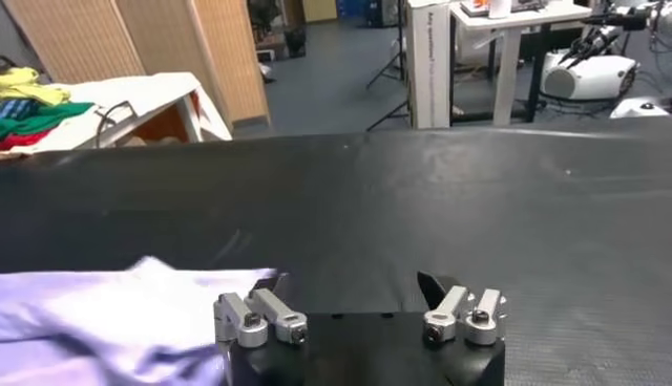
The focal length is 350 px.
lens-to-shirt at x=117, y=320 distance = 0.3 metres
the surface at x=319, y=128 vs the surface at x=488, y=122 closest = the surface at x=488, y=122
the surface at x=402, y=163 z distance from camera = 0.5 metres
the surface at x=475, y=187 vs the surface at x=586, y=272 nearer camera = the surface at x=586, y=272
